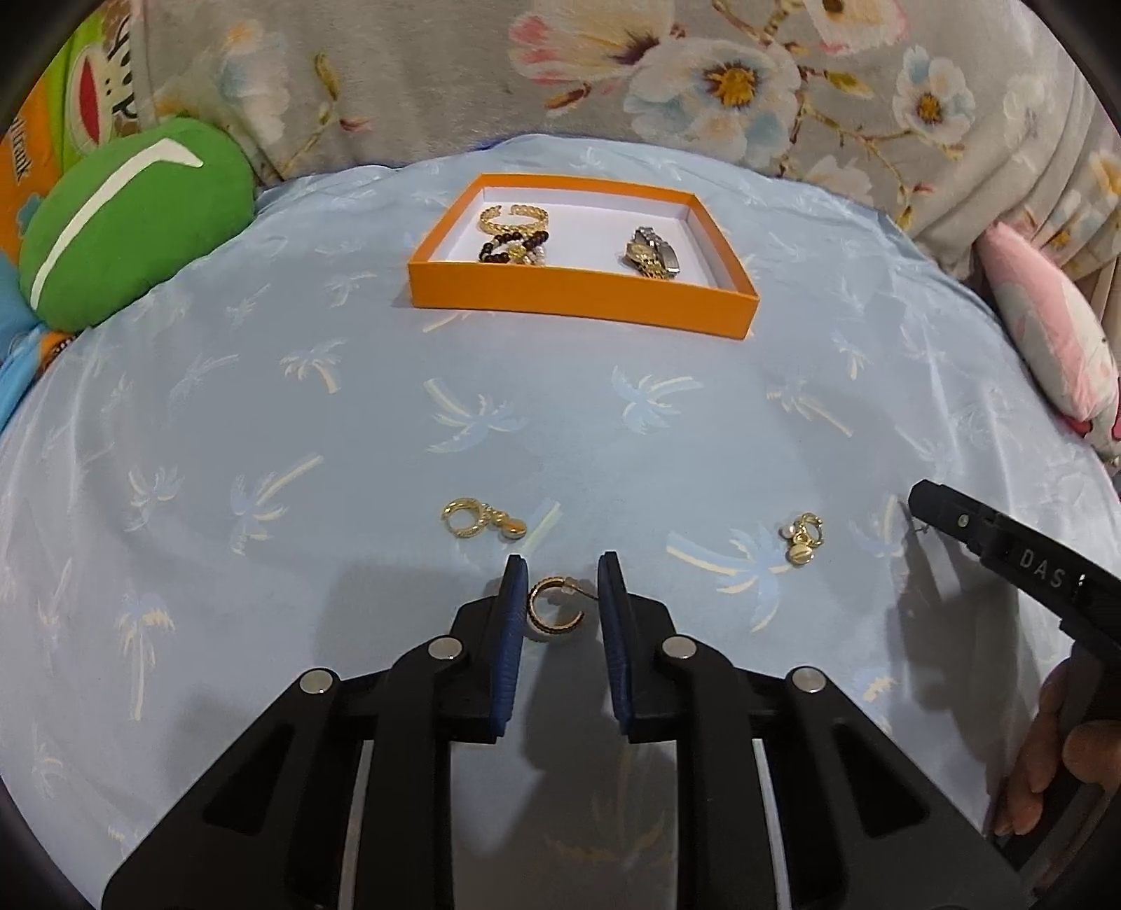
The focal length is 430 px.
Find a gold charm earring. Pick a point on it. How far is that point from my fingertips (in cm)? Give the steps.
Where the fingertips would meet: pixel (559, 567), depth ≈ 13.1 cm
Gold charm earring: pixel (480, 522), depth ≈ 14.3 cm
Forward = object depth − fingertip depth = 14.3 − 13.1 = 1.2 cm
Right of the fingertips ≈ -2.7 cm
Down from the fingertips ≈ -1.2 cm
Distance = √(forward² + right² + down²) = √(1.2² + (-2.7)² + (-1.2)²) = 3.2 cm
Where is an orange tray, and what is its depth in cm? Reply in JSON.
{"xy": [581, 300], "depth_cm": 23.2}
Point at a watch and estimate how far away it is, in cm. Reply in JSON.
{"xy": [649, 253], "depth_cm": 28.6}
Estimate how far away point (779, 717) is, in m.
0.062
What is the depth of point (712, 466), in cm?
17.2
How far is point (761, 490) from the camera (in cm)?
16.6
